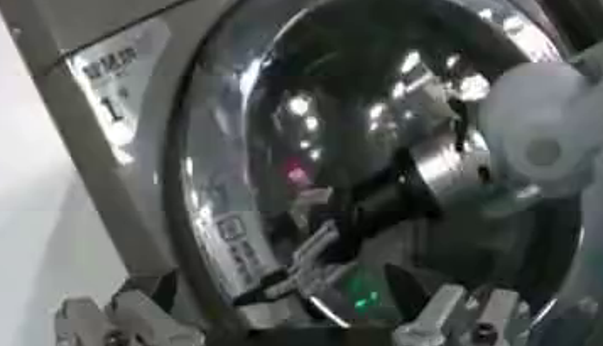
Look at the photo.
> Identify whichever of point (353, 159) and point (526, 154) lies farther from the camera.
A: point (526, 154)
B: point (353, 159)
B
> Give the depth of point (78, 210) relative to the camera.
A: 1.186 meters
B: 2.028 meters
C: 3.465 meters
A
> Determine the distance from point (353, 159) to point (568, 113).
A: 0.448 meters
B: 0.140 meters
C: 0.304 meters
D: 0.206 meters
C
> Could you work out the distance between point (526, 154) and point (78, 210)?
A: 1.004 meters
B: 0.502 meters
C: 0.126 meters
D: 0.251 meters
A
> Please identify which of point (355, 301) and point (514, 4) is nearest the camera.
A: point (355, 301)
B: point (514, 4)
A
> Less than 0.3 meters from the camera: is that where point (100, 189) is?
A: Yes
B: No
B
